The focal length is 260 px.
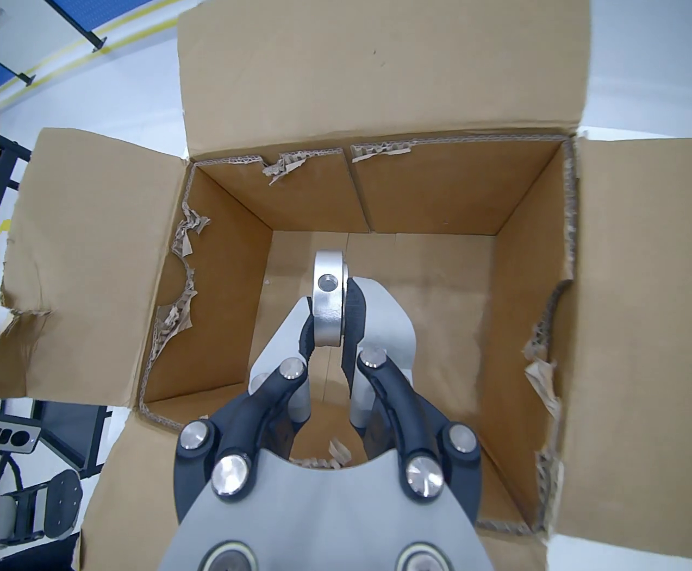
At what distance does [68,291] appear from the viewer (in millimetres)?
199

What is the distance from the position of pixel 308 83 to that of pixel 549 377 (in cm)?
25.9

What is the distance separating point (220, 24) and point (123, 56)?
7.432 ft

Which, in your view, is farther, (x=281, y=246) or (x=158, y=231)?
(x=281, y=246)

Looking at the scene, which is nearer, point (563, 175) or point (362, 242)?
point (563, 175)

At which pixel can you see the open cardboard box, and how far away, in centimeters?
(433, 188), 23.1 centimeters

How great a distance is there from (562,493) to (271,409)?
0.549ft

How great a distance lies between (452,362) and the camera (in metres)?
0.303

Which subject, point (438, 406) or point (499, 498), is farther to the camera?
point (438, 406)

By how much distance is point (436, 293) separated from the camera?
322mm

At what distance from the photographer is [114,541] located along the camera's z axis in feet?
0.549

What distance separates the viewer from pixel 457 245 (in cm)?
32.4

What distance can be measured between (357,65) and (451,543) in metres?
0.248

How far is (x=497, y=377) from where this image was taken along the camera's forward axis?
0.810 feet

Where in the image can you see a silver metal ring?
(326, 294)

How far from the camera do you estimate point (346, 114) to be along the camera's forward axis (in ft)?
0.629

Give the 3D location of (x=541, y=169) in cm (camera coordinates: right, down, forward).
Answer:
(14.4, -8.5, 18.9)

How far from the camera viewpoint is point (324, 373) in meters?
0.335

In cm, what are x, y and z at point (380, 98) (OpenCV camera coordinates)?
(2.4, -13.2, 18.3)
